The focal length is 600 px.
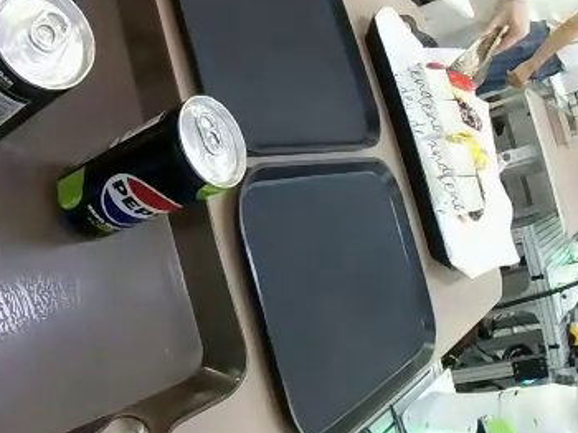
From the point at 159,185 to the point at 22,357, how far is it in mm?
138

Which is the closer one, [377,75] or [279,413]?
[279,413]

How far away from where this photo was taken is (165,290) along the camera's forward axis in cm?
45.9

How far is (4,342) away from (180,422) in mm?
146

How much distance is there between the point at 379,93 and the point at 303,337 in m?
0.419

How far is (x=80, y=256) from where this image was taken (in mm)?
400

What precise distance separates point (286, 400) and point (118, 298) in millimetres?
182

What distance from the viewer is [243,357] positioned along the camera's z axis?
1.558ft

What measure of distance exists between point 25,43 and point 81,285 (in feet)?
0.624

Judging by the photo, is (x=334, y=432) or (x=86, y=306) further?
(x=334, y=432)

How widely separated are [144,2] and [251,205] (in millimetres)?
207

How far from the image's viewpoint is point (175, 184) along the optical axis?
0.321 meters

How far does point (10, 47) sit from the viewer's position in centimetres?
24.9

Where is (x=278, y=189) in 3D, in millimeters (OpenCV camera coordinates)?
(-10, -26, 574)

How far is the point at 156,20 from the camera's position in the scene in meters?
0.503

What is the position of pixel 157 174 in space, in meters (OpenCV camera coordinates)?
(-0.072, -0.024, 0.322)

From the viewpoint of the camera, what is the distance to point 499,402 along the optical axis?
106.7cm

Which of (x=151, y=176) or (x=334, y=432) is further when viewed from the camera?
(x=334, y=432)

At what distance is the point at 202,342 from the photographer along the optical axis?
0.475 m

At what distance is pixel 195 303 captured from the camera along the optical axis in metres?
0.476

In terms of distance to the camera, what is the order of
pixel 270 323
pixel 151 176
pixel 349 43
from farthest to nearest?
pixel 349 43 > pixel 270 323 > pixel 151 176

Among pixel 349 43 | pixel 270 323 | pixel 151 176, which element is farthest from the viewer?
pixel 349 43

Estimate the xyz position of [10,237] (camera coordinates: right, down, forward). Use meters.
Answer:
(-0.177, 0.011, 0.354)
